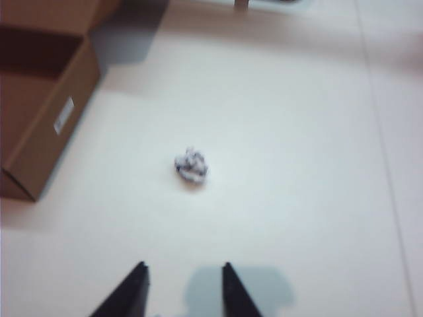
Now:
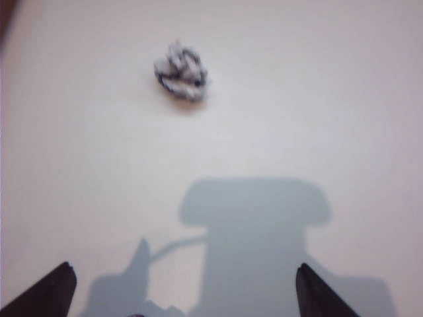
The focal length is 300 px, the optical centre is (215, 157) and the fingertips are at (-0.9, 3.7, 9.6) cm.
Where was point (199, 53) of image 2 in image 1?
[204, 156]
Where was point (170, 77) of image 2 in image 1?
[184, 169]
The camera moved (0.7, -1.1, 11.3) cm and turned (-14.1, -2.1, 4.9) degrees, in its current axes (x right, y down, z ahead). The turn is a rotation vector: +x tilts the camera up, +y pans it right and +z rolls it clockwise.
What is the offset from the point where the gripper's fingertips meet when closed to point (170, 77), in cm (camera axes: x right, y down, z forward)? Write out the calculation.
In image 1: (184, 169)
Lens distortion: small
Without the rotation = (184, 169) rotated by (14.1, 2.1, -4.9) degrees = (193, 97)
Shift in x = 193 - 170 = 23 px
Pixels from centre = 193 - 215 = -22 px
Depth = (focal length * move right - pixels from centre * move ahead) / shift = (300 * 0.7 - (-22) * 11.3) / 23 = (210 - (-248.6)) / 23 = 458.6 / 23 = 19.9 cm
Right of the camera = (x - centre x) * depth / focal length = (170 - 215) * 19.9 / 300 = -3.0 cm
Down from the camera = (y - centre y) * depth / focal length = (77 - 157) * 19.9 / 300 = -5.3 cm
From the fingertips = (right, down, depth) - fingertips = (-3.0, -5.3, 19.9) - (-0.9, 3.7, 9.6) = (-2.1, -9.0, 10.3) cm
Would the fingertips close on that exact spot? no
